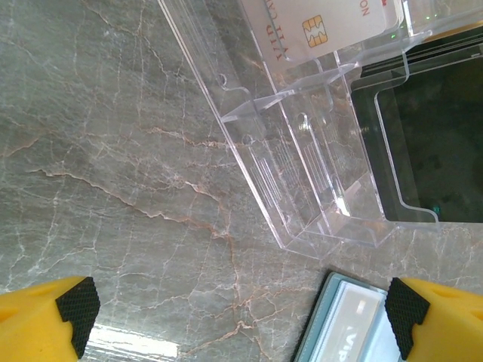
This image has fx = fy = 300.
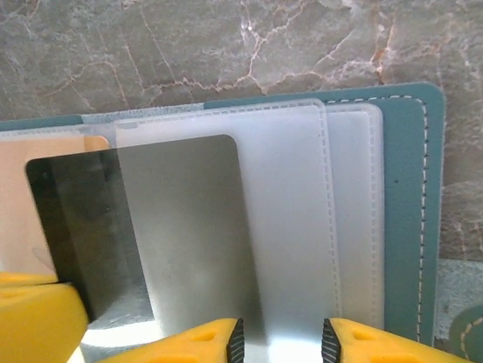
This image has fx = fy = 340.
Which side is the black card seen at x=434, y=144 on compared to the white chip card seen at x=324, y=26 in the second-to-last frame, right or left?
right
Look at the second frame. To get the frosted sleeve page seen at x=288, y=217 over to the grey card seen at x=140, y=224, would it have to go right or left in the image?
left
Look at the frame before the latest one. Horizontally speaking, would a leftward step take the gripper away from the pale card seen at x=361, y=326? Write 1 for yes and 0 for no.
1
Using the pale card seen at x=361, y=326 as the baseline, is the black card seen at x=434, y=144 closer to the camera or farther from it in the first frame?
closer
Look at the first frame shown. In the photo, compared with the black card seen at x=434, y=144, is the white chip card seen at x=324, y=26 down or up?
up
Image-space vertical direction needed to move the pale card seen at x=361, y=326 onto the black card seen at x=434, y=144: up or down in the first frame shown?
up
